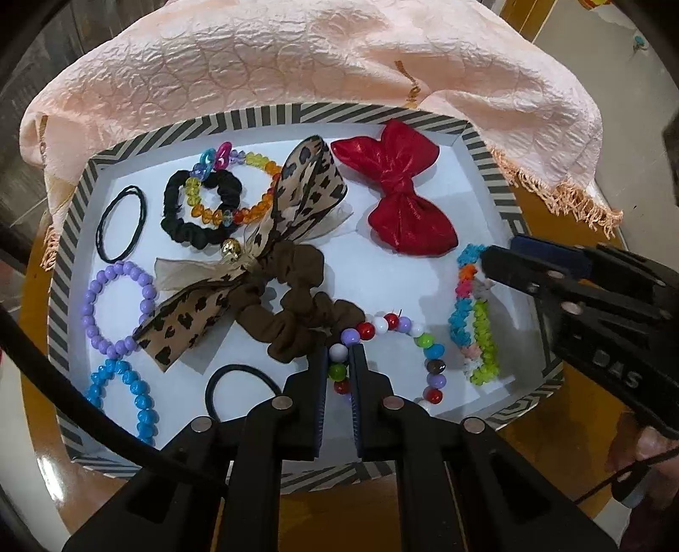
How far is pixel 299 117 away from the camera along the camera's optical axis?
0.543 ft

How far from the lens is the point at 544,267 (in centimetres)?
9.1

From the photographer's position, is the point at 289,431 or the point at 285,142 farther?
the point at 285,142

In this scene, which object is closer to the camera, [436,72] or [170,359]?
[170,359]

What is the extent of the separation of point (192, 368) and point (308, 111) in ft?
0.610

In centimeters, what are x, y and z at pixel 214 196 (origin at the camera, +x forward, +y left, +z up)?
(16.1, 8.7, 5.6)

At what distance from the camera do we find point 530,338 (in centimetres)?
15.2

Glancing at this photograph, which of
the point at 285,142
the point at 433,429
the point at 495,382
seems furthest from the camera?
the point at 285,142

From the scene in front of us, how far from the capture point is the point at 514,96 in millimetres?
167

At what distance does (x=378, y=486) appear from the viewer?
0.117 m

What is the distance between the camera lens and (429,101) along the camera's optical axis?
21.4cm

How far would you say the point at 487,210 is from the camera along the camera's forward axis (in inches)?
7.29

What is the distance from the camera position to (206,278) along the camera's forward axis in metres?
0.118

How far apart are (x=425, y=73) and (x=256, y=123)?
0.569ft

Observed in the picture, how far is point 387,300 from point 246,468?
123 mm

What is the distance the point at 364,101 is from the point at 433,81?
3.10 inches

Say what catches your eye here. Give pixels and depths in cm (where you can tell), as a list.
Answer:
- mixed bead bracelet (407, 340)
- brown scrunchie (297, 306): 12.3 cm

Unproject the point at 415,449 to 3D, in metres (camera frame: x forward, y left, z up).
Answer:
(0.056, -0.020, -0.046)
